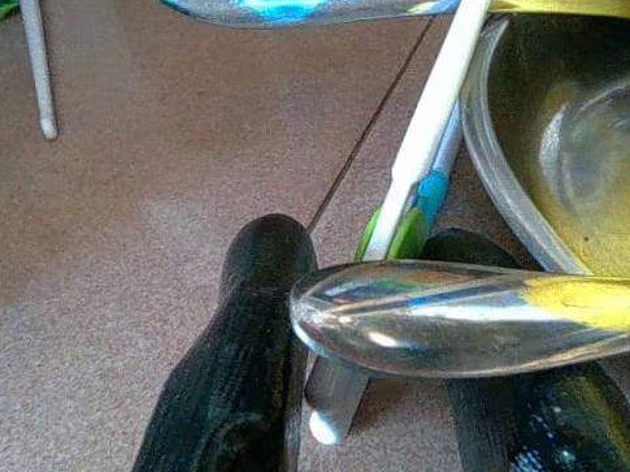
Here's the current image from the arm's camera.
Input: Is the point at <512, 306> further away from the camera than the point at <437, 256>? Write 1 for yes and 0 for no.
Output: 0
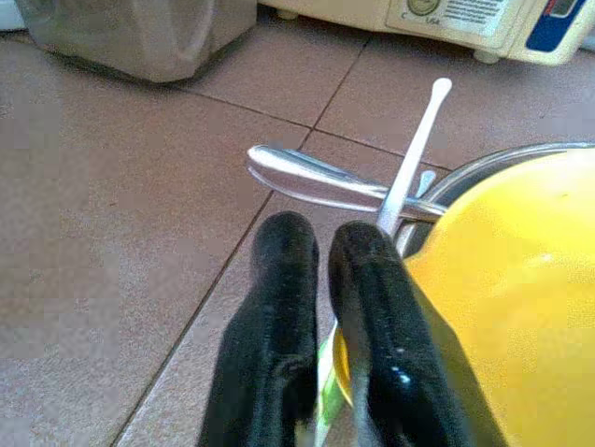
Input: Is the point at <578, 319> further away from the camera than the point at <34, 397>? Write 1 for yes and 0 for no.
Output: 1
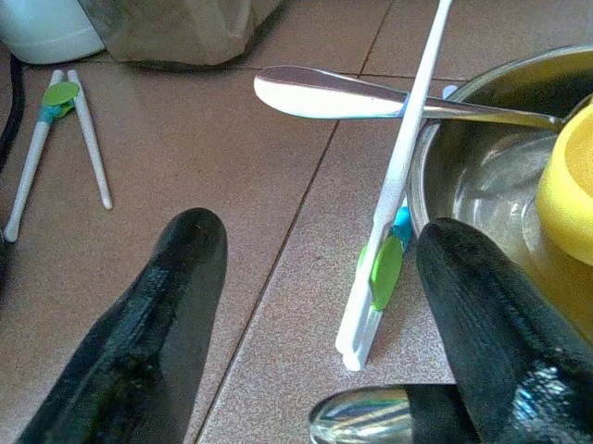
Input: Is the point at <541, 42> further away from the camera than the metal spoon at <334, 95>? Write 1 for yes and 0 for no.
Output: 1
